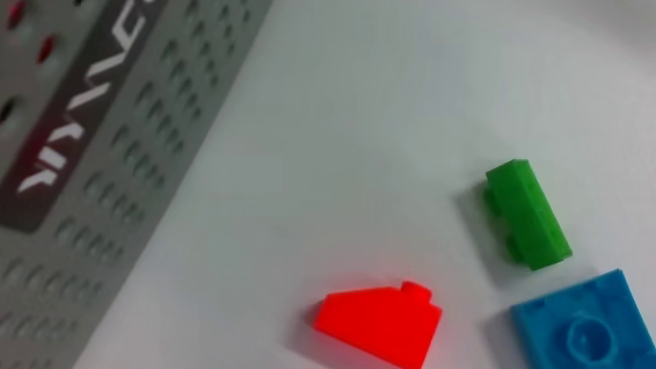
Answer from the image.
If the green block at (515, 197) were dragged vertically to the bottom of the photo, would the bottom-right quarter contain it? yes
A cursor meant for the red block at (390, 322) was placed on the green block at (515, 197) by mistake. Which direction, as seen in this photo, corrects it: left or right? left
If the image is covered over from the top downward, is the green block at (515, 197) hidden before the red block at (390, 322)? yes
